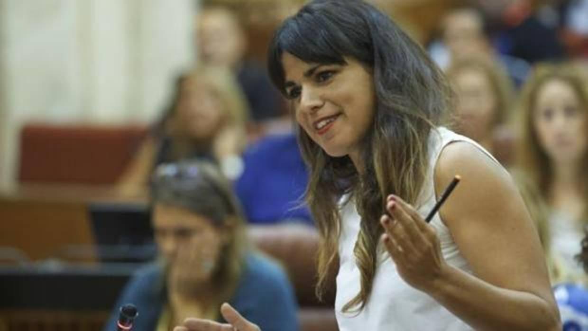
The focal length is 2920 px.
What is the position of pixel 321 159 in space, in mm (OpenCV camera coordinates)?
(57, -12, 6064)

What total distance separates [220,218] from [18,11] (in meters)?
9.10

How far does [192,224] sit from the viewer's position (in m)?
9.95

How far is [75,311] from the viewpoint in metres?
11.2

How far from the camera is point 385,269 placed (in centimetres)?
549

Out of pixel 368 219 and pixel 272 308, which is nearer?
pixel 368 219

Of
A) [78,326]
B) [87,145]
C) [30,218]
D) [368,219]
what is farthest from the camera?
[87,145]

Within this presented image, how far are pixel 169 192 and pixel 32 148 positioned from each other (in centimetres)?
824

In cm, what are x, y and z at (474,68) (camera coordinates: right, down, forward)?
(85, -46, 1378)

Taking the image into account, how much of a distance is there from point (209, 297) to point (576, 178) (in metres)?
2.53

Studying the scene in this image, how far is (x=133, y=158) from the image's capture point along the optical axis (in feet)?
59.0

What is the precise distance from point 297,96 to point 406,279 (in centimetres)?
86

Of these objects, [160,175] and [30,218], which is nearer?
[160,175]

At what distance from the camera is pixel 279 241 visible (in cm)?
1107

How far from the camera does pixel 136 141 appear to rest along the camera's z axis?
18082 mm

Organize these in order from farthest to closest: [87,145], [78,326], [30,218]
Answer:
[87,145] → [30,218] → [78,326]

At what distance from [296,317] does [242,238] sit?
36 centimetres

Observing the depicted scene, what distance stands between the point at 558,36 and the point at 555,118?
27.1 feet

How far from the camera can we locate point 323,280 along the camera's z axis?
611cm

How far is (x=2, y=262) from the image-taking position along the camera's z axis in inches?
536

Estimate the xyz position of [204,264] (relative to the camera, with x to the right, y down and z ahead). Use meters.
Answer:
(-0.30, 0.33, 9.75)

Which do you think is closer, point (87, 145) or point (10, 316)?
point (10, 316)

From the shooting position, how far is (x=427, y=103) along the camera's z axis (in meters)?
5.64
